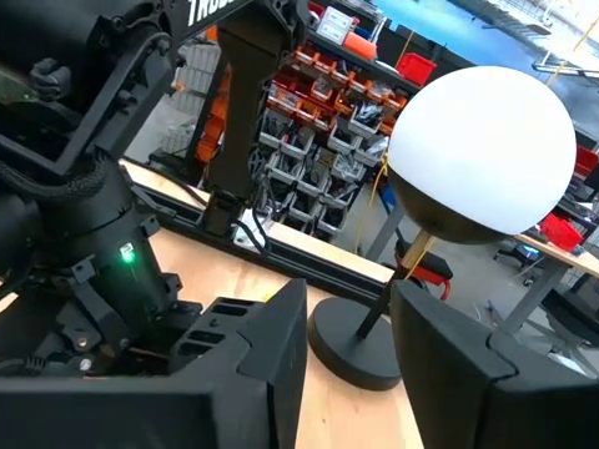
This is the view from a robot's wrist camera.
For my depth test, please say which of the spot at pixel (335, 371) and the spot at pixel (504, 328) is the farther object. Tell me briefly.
the spot at pixel (504, 328)

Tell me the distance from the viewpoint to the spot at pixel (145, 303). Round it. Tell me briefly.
0.2 m.

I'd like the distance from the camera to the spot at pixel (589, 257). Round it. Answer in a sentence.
The spot at pixel (589, 257) sits about 2.6 m away.

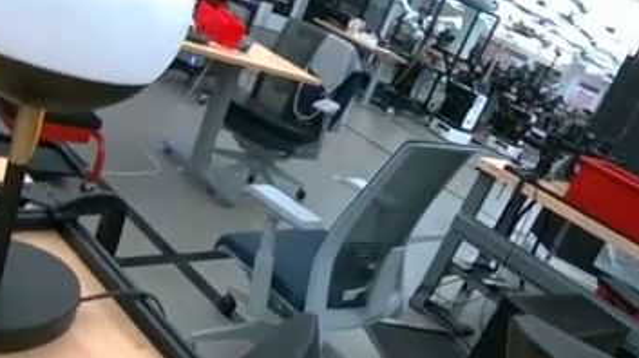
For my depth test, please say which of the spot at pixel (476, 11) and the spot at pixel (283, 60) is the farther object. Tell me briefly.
the spot at pixel (476, 11)

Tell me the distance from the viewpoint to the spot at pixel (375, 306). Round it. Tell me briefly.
1.8 m.

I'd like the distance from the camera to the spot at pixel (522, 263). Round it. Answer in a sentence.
The spot at pixel (522, 263) sits about 2.5 m away.

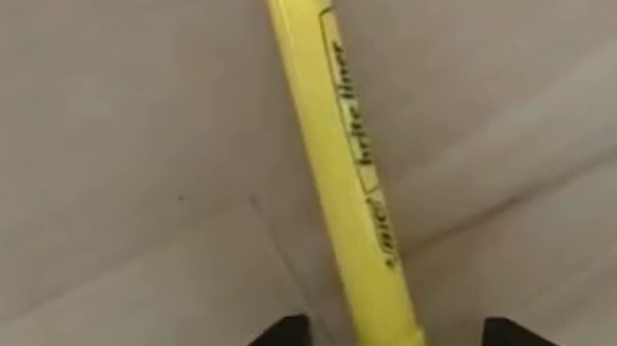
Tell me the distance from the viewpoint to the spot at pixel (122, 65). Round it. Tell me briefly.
0.1 m.

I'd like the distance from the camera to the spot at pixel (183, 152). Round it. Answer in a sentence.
The spot at pixel (183, 152) sits about 0.1 m away.

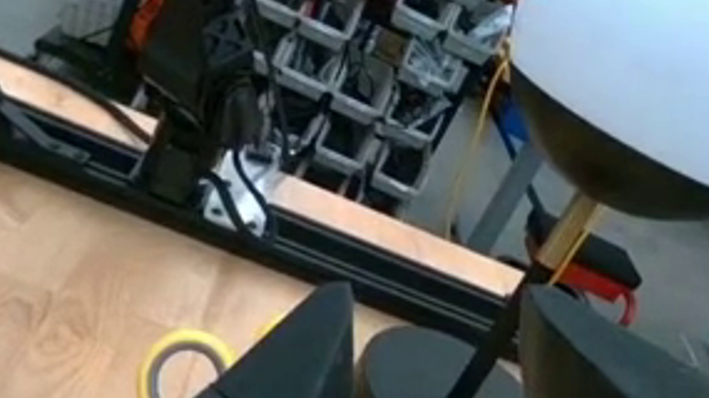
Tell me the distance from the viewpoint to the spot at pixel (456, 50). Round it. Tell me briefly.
2.2 m.

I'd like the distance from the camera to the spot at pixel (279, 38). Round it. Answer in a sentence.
The spot at pixel (279, 38) sits about 2.2 m away.

